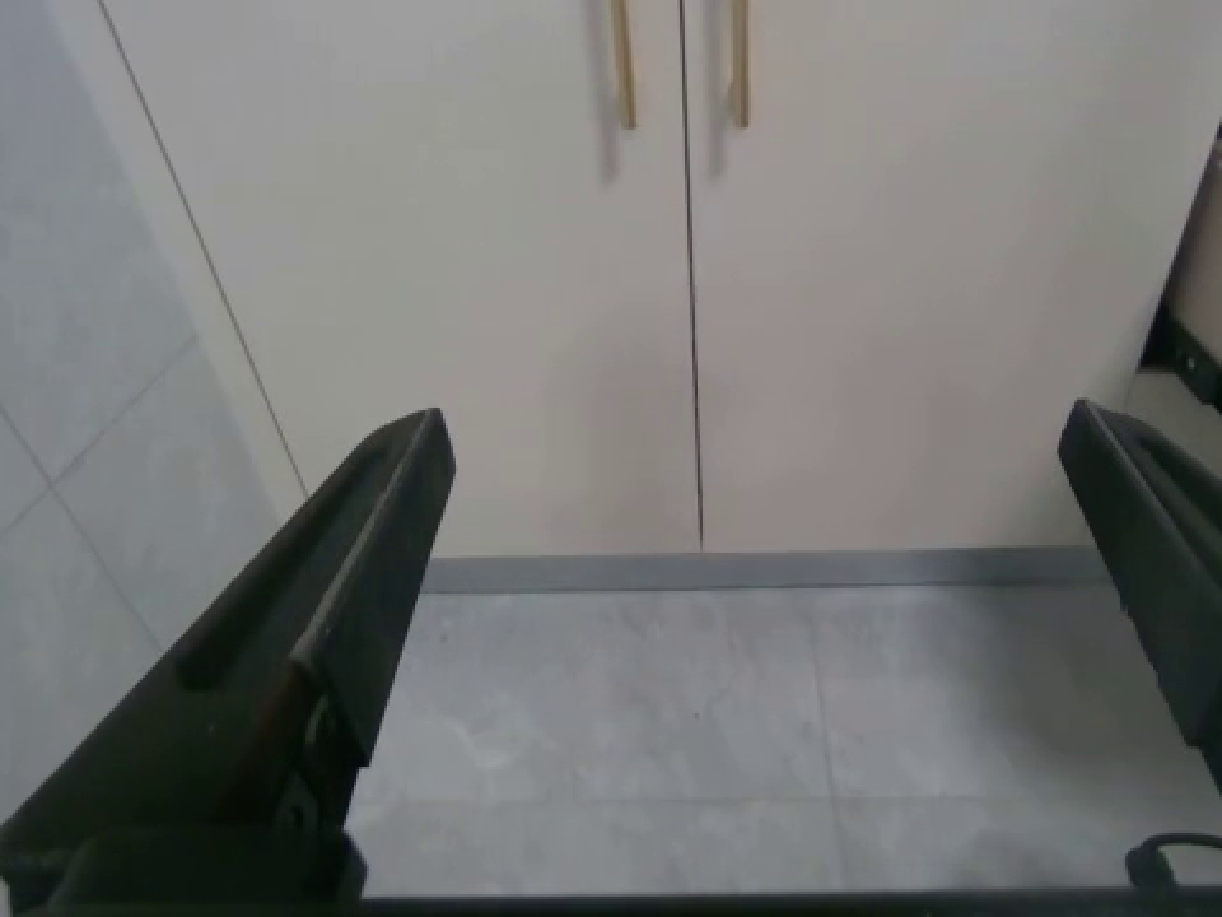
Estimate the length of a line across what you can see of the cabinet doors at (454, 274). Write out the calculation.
Actual size ~ 39.9 cm
Edge pixels: (218, 278), (689, 272)
Apparent size = sqrt((689 - 218)**2 + (278 - 272)**2) = 471 px
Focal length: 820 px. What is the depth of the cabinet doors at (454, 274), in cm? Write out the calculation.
Depth = focal length * actual size / apparent size = 820 * 39.9 / 471 = 69.5 cm
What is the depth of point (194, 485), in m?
0.708
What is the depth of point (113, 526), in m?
0.610
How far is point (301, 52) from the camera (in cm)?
57.9
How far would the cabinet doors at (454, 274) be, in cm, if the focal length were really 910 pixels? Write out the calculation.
Depth = focal length * actual size / apparent size = 910 * 39.9 / 471 = 77.1 cm
